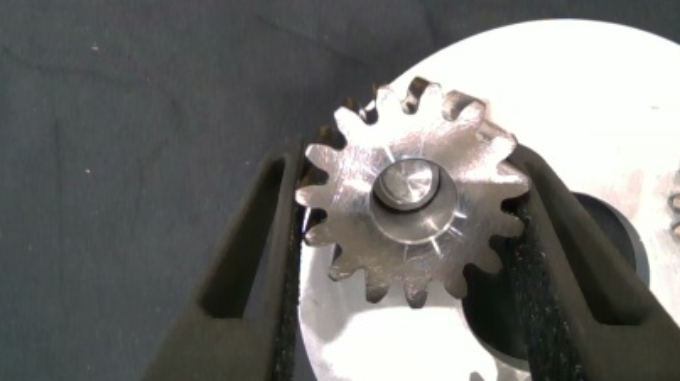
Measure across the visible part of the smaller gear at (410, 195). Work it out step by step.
Actual size ≈ 3.9 cm
Edge pixels: (335, 255), (498, 126)
Size in pixels = √((498 − 335)² + (255 − 126)²) = 208 px
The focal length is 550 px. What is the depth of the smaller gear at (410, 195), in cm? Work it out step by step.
Distance = focal length × actual size / size in pixels = 550 × 3.9 / 208 = 10.3 cm
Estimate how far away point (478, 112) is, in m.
0.10
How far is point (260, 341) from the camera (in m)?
0.07
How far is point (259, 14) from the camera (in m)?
0.15
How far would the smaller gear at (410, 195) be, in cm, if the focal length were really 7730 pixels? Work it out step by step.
Distance = focal length × actual size / size in pixels = 7730 × 3.9 / 208 = 144.9 cm
